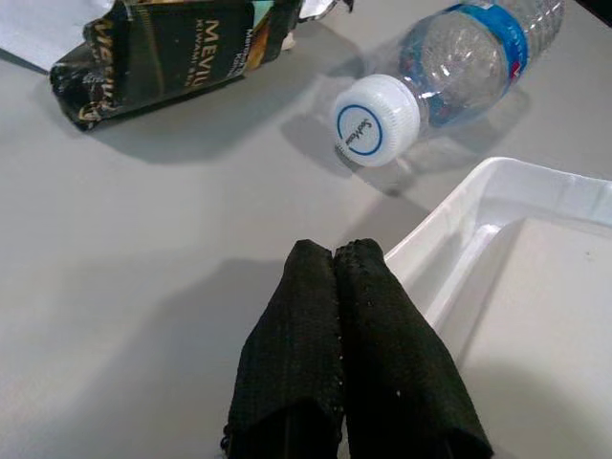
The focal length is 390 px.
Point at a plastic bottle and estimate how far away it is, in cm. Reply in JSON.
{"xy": [460, 59], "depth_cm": 16.0}
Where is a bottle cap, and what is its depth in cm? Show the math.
Location: (375, 114)
Endpoints: (338, 148), (411, 93)
Apparent size = √((411 − 338)² + (148 − 93)²) = 91 px
Physical size ≈ 3.6 cm
Distance from the camera = focal length × physical size ÷ apparent size = 390 × 3.6 ÷ 91 = 15.4 cm
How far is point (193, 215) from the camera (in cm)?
12.7
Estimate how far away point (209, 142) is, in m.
0.15
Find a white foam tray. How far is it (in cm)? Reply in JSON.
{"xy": [507, 268], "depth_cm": 14.1}
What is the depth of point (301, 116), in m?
0.18
